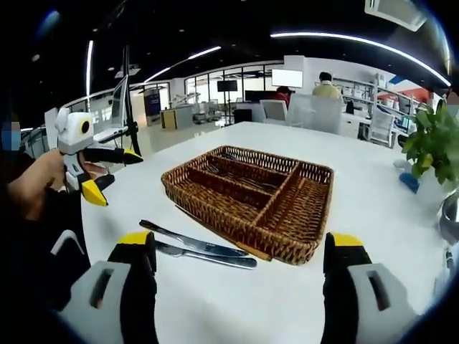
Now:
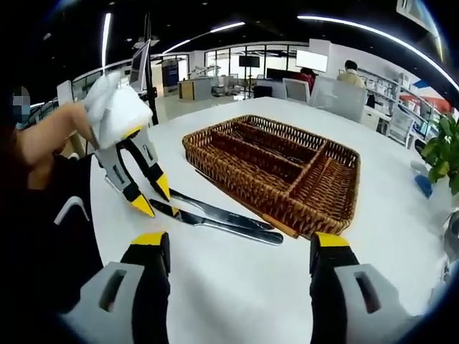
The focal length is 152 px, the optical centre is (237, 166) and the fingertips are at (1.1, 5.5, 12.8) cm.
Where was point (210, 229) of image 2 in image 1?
[190, 259]
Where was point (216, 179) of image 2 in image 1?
[194, 213]
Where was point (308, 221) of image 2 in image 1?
[277, 245]
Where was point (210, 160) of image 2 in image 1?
[185, 197]
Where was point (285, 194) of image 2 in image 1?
[252, 224]
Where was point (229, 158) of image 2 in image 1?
[206, 191]
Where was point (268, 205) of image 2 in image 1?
[240, 234]
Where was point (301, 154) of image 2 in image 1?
[274, 179]
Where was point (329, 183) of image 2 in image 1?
[303, 204]
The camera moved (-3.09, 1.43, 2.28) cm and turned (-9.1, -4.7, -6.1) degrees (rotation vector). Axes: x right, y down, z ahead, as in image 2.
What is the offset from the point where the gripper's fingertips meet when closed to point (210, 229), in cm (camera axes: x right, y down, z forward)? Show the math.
Match in image 1: (190, 259)
Lens distortion: too large to triangulate
Depth ≈ 19.8 cm
Right of the camera ≈ -3.8 cm
Down from the camera ≈ 8.8 cm
From the fingertips = (right, down, depth) − fingertips = (-3.8, 8.8, 19.8) − (1.1, 5.5, 12.8) = (-4.9, 3.3, 7.0) cm
Between the fingers? no
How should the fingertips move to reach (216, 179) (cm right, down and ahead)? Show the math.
Match in image 1: (194, 213)
Lens distortion: too large to triangulate
Depth ≈ 27.3 cm
Right of the camera = (x − centre x) × depth ÷ focal length = (216 − 237) × 27.3 ÷ 152 = -3.8 cm
Down from the camera = (y − centre y) × depth ÷ focal length = (179 − 166) × 27.3 ÷ 152 = 2.3 cm
From the fingertips = (right, down, depth) − fingertips = (-3.8, 2.3, 27.3) − (1.1, 5.5, 12.8) = (-4.9, -3.2, 14.5) cm
Between the fingers? no
